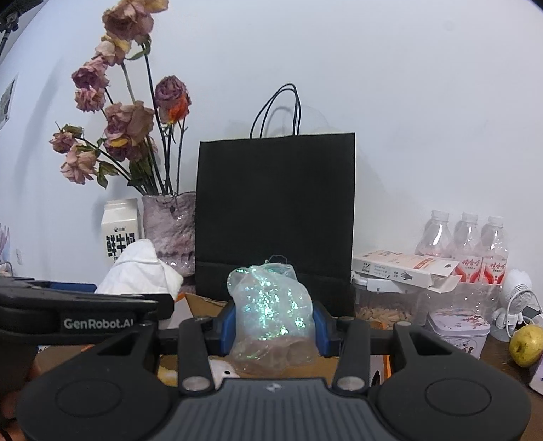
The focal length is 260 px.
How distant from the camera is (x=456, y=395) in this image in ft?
0.128

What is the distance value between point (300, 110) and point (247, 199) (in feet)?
0.683

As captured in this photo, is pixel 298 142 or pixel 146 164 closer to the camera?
pixel 298 142

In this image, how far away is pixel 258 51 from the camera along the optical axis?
1.529ft

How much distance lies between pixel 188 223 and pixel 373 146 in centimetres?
35.0

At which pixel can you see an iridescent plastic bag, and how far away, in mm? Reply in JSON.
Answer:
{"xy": [272, 308], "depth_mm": 119}

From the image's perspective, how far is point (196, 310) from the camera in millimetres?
416

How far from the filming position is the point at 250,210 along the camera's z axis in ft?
1.280

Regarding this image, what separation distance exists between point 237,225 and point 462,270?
383 mm

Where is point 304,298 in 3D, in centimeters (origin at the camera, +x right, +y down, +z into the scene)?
(1.6, 3.8, 12.5)

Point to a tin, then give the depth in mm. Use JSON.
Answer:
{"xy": [458, 329], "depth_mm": 286}

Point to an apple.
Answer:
(527, 343)

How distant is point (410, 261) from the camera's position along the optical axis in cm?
33.9

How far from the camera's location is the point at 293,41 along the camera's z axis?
442mm

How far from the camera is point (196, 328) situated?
85 millimetres

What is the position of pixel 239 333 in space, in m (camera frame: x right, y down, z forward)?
(-0.015, 0.051, 0.111)

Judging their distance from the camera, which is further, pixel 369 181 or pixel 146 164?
pixel 369 181

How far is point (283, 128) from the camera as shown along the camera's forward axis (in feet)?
1.553

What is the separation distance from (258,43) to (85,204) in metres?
0.659

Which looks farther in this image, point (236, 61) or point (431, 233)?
point (236, 61)
